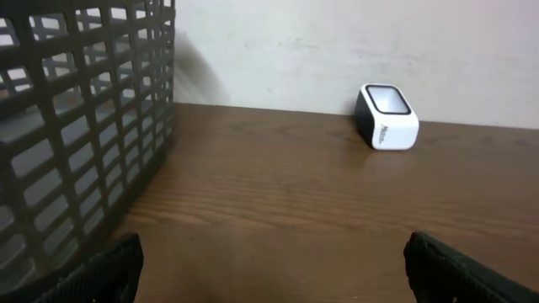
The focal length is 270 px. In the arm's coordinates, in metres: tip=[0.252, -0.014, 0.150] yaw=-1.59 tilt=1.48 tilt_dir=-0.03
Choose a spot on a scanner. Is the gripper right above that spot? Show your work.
Scanner: at (386, 117)
Going straight down, the gripper lands: below the image
Error right in the image ~ 0.209 m
Error up in the image ~ 0.366 m
Image right, in the arm's axes = (cos(yaw), sin(yaw)) = (cos(-1.59), sin(-1.59)) = (-0.019, -1.000)
Image up, in the arm's axes = (-sin(yaw), cos(yaw)) = (1.000, -0.019)
Move = error right * image right + error up * image up = 0.209 * (-0.019, -1.000) + 0.366 * (1.000, -0.019) = (0.362, -0.216) m
New position = tip + move = (0.252, -0.014) + (0.362, -0.216) = (0.614, -0.230) m
Distance to move = sqrt(0.362**2 + (-0.216)**2) = 0.422 m
Lined up (within 0.02 m)? 0.422 >= 0.02, so no
